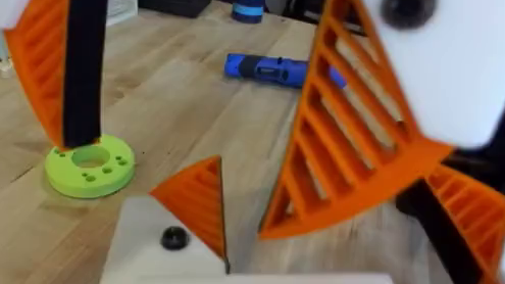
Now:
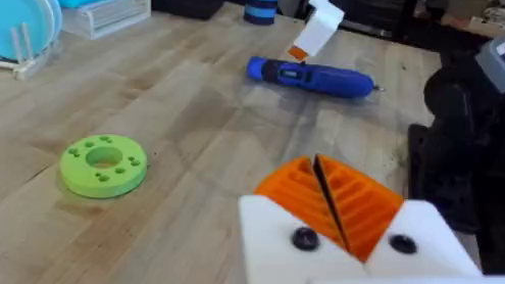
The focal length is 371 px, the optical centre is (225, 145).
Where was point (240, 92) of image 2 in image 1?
[228, 90]
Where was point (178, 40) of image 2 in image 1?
[165, 38]
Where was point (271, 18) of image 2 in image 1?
[259, 17]
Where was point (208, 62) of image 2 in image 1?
[196, 60]
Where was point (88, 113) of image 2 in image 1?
hidden
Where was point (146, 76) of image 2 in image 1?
[133, 74]
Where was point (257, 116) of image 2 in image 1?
[245, 114]
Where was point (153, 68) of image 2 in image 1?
[140, 67]
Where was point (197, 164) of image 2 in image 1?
[185, 163]
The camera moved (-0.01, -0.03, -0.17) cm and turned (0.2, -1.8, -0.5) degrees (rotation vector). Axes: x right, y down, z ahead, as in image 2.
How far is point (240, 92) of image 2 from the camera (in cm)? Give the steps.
Same point in image 1: (228, 90)
Lens distortion: small
Corrected for the turn = (228, 90) rotated by (-0.2, 1.8, 0.5) degrees = (240, 91)
Disparity in y = 91 - 92 = -1 px, too small to triangulate
Depth ≈ 59.1 cm
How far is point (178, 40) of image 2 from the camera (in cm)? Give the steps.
Same point in image 1: (165, 38)
Lens distortion: small
Corrected for the turn = (165, 38) rotated by (-0.2, 1.8, 0.5) degrees = (178, 39)
Disparity in y = 39 - 40 = -1 px, too small to triangulate
Depth ≈ 73.2 cm
